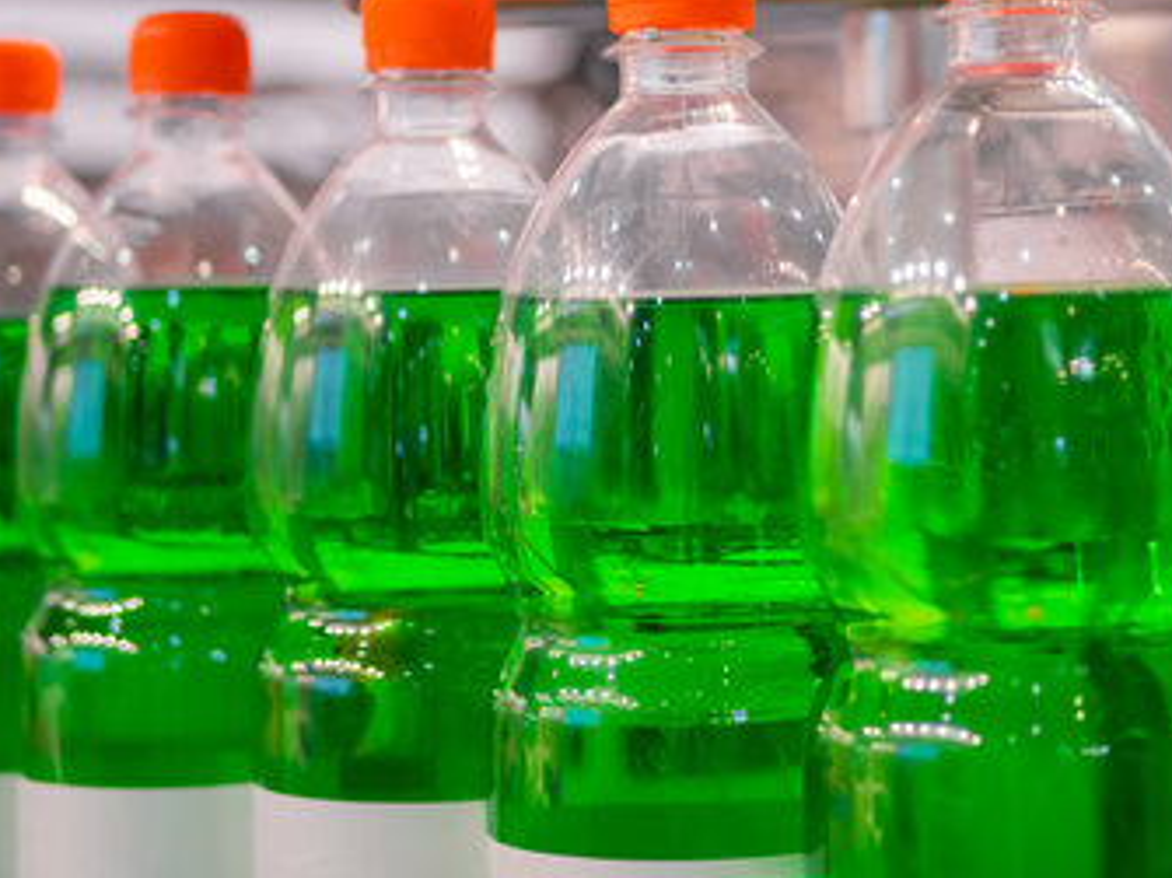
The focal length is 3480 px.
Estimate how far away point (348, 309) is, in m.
0.74
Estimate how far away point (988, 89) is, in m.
0.65
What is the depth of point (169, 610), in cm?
79.7
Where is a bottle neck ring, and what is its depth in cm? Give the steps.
Position in the image: (1019, 29)
Edges: (949, 33), (1100, 15)
Size in the image = √((1100 - 949)² + (33 - 15)²) = 152 px
Physical size ≈ 2.8 cm
Distance from the camera = focal length · physical size / size in the image = 3480 · 2.8 / 152 = 64.1 cm
